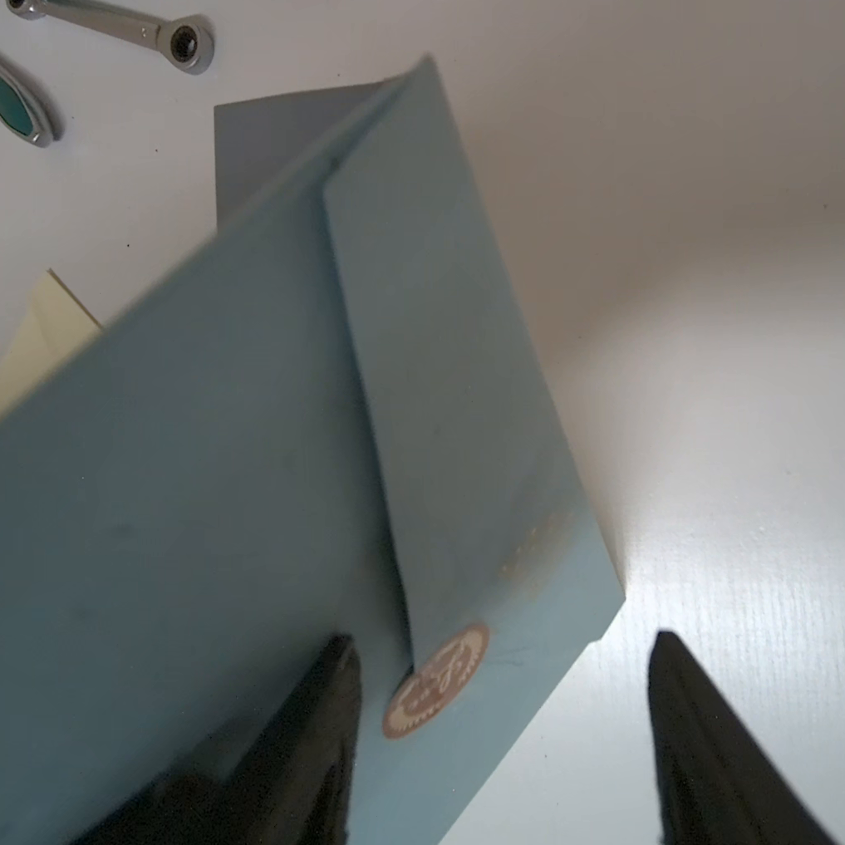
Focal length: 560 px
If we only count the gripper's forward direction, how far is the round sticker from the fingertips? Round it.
2 centimeters
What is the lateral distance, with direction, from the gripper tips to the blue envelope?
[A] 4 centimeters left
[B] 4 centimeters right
A
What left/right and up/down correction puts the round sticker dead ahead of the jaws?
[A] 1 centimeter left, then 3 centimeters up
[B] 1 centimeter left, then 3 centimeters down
B
